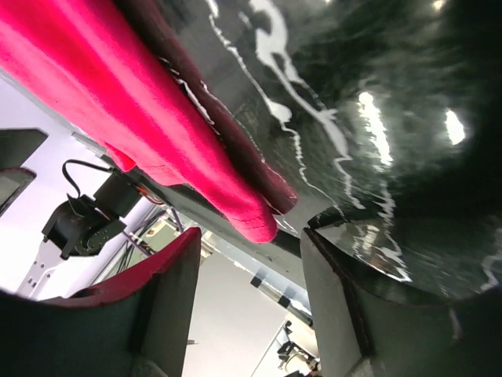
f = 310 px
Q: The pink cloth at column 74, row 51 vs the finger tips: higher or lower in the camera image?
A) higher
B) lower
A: A
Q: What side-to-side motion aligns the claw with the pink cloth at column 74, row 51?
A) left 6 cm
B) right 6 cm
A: A
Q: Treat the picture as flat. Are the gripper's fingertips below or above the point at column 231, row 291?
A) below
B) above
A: B
